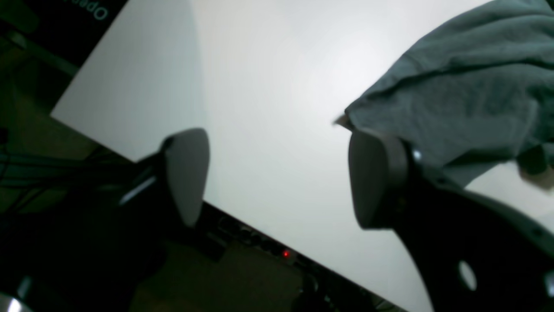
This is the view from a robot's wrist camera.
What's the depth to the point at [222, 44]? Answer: 8.9 inches
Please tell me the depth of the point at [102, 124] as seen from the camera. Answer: 8.4 inches
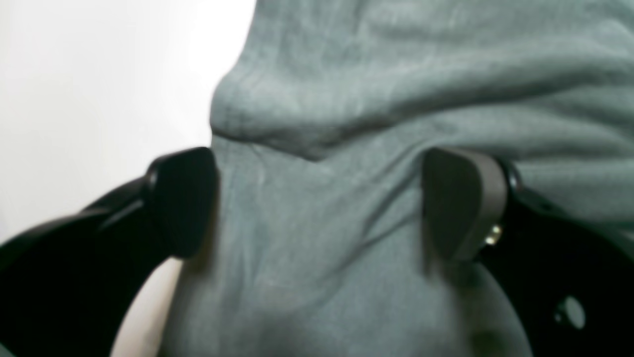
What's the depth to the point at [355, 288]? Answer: 3.8 inches
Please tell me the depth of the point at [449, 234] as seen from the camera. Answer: 3.0 inches
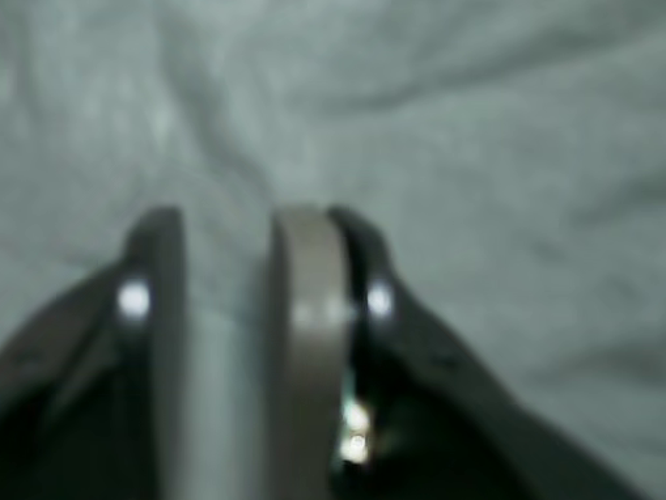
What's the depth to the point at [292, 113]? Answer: 5.3 inches
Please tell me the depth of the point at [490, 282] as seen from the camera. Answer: 5.4 inches
